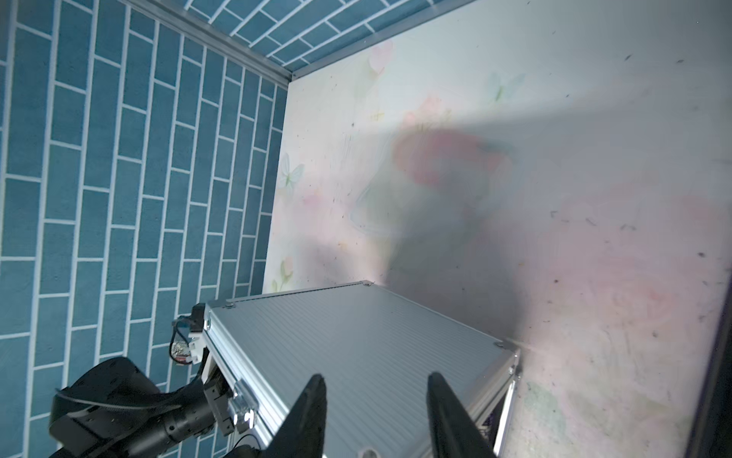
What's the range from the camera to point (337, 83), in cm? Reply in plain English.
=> Point (337, 83) is at a depth of 50.4 centimetres.
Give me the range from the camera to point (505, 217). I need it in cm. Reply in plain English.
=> In this image, the depth of point (505, 217) is roughly 28.7 centimetres.
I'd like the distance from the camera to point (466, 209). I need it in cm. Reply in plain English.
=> Relative to the camera, point (466, 209) sits at a depth of 31.8 centimetres.
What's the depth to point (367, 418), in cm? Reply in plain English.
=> The camera is separated from point (367, 418) by 15.2 centimetres.
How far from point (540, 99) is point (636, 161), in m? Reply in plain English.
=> The segment joining point (636, 161) and point (540, 99) has a length of 0.102 metres.
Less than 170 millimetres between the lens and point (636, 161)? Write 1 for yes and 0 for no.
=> 0
